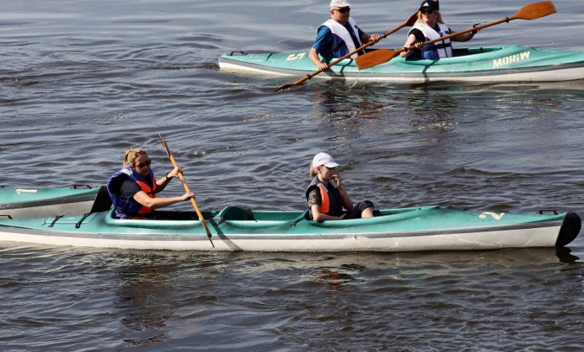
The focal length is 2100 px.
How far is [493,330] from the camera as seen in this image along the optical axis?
15550 millimetres

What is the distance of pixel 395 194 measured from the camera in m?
22.1

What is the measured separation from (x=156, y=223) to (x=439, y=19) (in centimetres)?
1094

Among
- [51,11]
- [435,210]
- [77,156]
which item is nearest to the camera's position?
[435,210]

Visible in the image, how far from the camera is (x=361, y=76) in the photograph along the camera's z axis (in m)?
31.2

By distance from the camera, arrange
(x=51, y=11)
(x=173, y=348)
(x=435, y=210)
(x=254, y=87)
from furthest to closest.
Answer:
(x=51, y=11) → (x=254, y=87) → (x=435, y=210) → (x=173, y=348)

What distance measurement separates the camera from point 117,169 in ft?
81.3

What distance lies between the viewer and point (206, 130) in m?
27.9

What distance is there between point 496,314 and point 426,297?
37.3 inches

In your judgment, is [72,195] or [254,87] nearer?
[72,195]

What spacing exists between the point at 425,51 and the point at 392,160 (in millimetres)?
6576

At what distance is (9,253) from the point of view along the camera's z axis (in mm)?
20069

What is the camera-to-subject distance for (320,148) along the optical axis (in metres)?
25.7

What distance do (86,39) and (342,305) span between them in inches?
945

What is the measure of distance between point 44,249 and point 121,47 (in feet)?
61.1

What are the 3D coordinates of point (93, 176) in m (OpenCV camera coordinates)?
(-2.30, 0.00, 24.27)

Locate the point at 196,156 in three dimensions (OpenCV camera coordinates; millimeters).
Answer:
(-1173, -245, 25657)

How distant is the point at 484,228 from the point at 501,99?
10.9 meters

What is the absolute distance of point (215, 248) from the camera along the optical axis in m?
19.3

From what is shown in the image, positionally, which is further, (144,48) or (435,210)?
(144,48)

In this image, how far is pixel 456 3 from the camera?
4329 cm

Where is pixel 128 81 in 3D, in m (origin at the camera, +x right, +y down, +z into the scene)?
(-2.64, -1.53, 33.84)

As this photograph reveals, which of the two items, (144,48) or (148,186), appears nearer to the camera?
(148,186)
